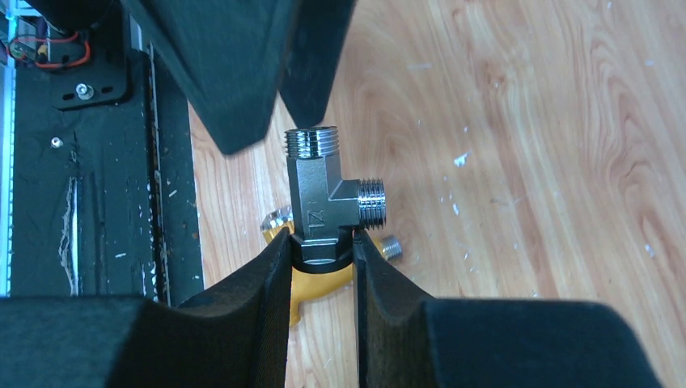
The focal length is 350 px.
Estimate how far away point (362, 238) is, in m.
0.13
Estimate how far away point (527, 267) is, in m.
0.27
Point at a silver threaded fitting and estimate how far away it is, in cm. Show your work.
Location: (313, 141)
Opposite edges: (287, 145), (337, 140)
Size in the image = sqrt((337 - 287)^2 + (145 - 140)^2) = 50 px
Actual size: about 1.8 cm
Distance from the camera = focal length * actual size / size in the image = 350 * 1.8 / 50 = 12.6 cm
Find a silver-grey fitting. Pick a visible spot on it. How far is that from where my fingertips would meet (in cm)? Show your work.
Where the fingertips would meet: pixel (325, 238), depth: about 14.9 cm
Silver-grey fitting: pixel (339, 205), depth: about 12.6 cm
Ahead = object depth - fingertip depth = 12.6 - 14.9 = -2.3 cm
Right of the fingertips: about 0.6 cm
Down from the fingertips: about -1.5 cm
Distance = sqrt(ahead^2 + right^2 + down^2) = sqrt((-2.3)^2 + 0.6^2 + (-1.5)^2) = 2.8 cm
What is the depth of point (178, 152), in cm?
31.1
